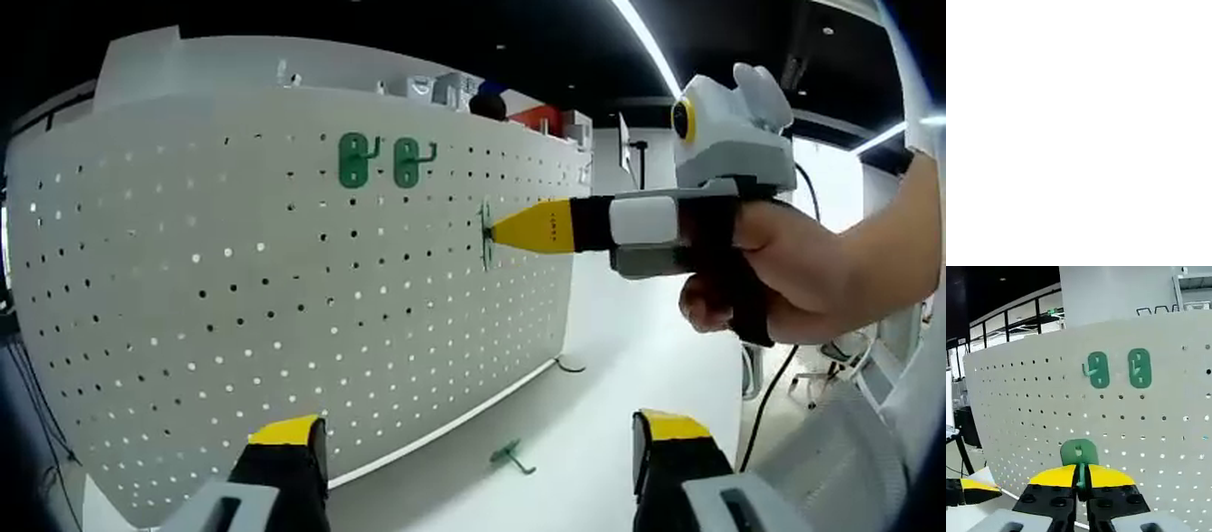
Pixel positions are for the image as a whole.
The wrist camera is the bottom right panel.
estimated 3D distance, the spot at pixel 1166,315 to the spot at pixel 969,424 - 102.7in
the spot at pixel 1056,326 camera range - 141.2in
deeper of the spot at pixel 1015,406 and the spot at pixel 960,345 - the spot at pixel 960,345
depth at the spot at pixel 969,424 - 87.7in
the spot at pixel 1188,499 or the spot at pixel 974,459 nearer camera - the spot at pixel 1188,499
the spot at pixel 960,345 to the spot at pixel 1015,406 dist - 13.9in
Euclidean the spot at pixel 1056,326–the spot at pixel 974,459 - 111.6in
